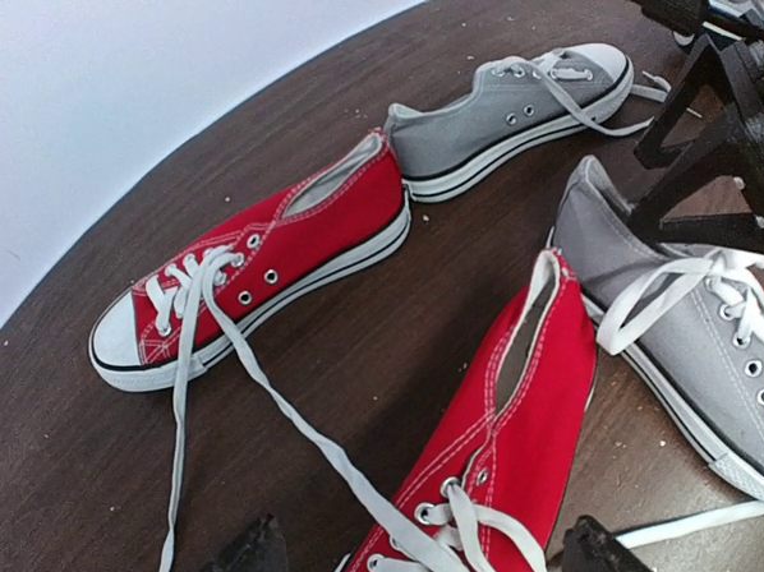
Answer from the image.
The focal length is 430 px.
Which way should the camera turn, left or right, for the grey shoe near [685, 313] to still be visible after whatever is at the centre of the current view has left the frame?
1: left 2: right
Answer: 2
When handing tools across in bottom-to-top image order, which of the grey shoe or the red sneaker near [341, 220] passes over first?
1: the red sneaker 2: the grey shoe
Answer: 2
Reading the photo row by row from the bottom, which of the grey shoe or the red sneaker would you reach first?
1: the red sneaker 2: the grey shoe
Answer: 2
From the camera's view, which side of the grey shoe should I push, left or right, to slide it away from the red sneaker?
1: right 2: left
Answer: 2
